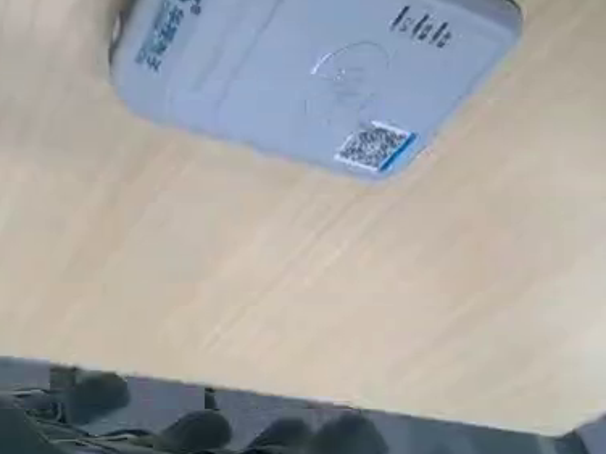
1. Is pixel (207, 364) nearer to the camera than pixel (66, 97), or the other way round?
Pixel (66, 97).
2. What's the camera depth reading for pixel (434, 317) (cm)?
45.6 centimeters, roughly.
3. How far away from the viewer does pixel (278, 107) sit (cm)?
Roughly 24.5 centimeters from the viewpoint.
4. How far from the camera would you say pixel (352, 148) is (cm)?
Looks like 27.0 centimeters.
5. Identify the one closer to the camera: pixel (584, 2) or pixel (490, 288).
Pixel (584, 2), I think.
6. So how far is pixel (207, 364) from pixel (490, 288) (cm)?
Best guess: 18.2 centimeters.
